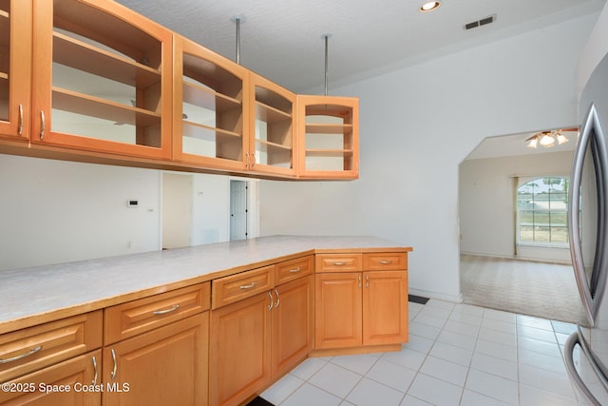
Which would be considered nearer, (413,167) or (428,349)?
(428,349)

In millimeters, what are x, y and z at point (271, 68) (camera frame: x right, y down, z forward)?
(-423, -1729, 3455)

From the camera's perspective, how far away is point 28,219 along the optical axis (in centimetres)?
311

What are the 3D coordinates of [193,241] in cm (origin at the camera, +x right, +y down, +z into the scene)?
(-249, 88, 602)

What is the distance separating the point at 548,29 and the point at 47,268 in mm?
4432

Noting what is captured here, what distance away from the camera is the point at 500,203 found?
20.2 feet

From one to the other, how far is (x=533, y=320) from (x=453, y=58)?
298 cm

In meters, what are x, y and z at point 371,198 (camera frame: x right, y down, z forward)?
(0.95, -0.07, 3.74)

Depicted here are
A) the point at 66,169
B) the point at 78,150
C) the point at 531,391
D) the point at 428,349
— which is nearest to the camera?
the point at 78,150

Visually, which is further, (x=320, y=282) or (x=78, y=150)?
(x=320, y=282)

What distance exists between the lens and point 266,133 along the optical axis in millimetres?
2352

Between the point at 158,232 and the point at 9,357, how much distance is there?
13.0ft

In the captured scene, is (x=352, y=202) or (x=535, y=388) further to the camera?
(x=352, y=202)

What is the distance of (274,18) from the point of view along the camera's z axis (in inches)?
95.2

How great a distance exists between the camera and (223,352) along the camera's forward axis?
4.53 feet

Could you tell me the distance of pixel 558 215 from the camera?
5.77 metres

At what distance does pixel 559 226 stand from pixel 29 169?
29.8 feet

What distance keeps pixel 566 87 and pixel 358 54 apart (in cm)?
203

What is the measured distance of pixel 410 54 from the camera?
122 inches

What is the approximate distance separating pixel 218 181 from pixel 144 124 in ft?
16.2

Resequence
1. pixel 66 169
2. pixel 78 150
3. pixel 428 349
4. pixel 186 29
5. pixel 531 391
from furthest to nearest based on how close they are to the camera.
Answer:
pixel 66 169, pixel 186 29, pixel 428 349, pixel 531 391, pixel 78 150

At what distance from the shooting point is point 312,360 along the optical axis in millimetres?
2012

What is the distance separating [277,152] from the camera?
238 centimetres
